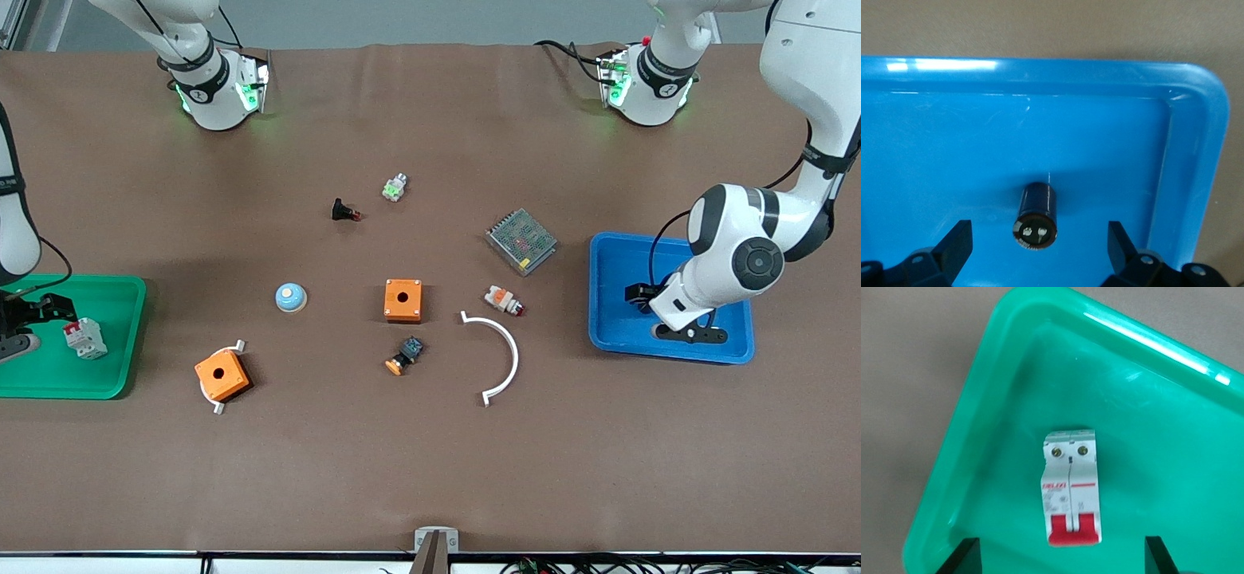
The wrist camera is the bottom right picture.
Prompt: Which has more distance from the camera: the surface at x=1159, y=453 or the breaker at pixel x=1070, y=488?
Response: the surface at x=1159, y=453

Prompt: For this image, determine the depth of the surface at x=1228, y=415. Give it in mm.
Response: 234 millimetres

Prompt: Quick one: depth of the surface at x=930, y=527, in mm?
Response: 266 millimetres

